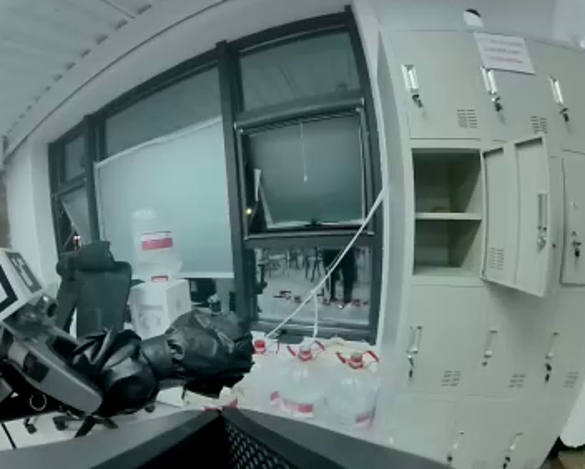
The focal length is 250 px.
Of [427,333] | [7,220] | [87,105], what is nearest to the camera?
[427,333]

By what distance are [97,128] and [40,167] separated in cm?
105.7

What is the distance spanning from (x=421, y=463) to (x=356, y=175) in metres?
1.791

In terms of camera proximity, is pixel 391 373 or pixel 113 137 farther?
pixel 113 137

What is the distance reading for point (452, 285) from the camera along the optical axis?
0.830 meters

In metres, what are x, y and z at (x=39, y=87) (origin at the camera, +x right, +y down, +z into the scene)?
(-2.453, -1.764, 1.705)

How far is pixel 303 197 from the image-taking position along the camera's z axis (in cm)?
186.9

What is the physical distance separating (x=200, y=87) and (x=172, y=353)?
2.280 meters

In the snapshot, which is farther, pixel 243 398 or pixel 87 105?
pixel 87 105

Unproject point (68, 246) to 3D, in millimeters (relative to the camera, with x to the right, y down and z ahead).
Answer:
(-2749, 23, 2374)

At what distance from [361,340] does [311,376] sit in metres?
0.564

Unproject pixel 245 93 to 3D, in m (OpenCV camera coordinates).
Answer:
(-0.322, -1.115, 1.913)

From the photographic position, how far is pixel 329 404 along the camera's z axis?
112.1 centimetres

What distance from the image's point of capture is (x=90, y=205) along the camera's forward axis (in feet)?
6.988

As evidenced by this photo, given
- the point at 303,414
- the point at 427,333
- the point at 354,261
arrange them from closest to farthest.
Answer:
1. the point at 427,333
2. the point at 303,414
3. the point at 354,261

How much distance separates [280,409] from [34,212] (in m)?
3.451

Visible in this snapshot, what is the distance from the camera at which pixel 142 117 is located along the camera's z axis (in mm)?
2083

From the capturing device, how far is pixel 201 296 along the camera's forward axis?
77.05 inches

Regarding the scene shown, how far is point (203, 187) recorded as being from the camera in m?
1.902

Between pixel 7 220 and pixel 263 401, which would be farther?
pixel 7 220

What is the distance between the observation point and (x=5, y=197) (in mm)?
2276

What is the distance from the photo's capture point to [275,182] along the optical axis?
1893 mm

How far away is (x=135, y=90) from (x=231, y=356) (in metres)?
2.729
